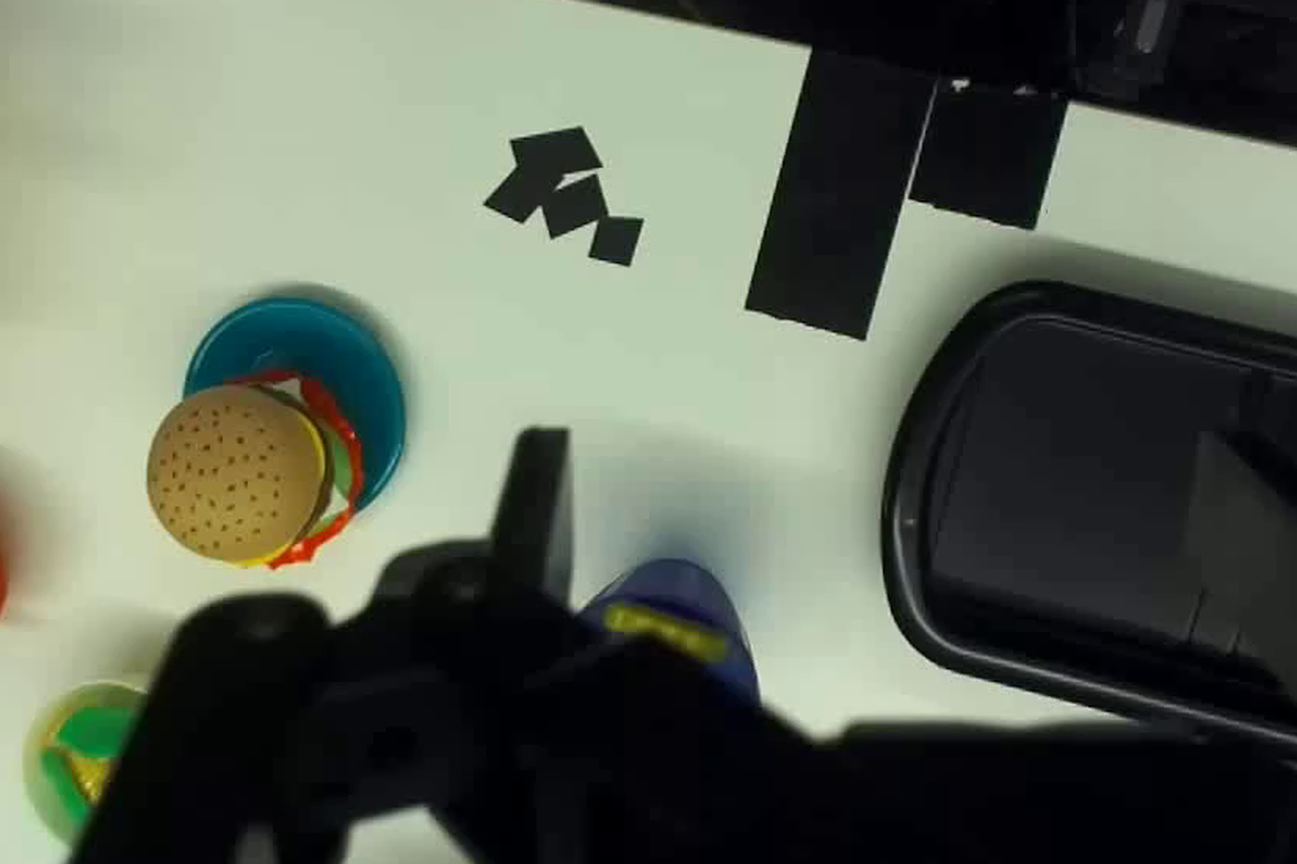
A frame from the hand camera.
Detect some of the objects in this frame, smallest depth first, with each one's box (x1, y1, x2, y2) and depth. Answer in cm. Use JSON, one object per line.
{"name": "toy hamburger", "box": [147, 384, 362, 569], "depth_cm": 43.2}
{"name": "black tape piece", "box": [910, 82, 1066, 229], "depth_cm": 45.0}
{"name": "black tape piece", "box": [747, 50, 935, 339], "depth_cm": 45.7}
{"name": "black tape piece", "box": [590, 216, 643, 267], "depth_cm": 47.3}
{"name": "black tape piece", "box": [543, 176, 607, 238], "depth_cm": 47.3}
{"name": "black tape piece", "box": [485, 127, 602, 223], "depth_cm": 47.4}
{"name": "blue cup", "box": [183, 298, 405, 511], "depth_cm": 48.4}

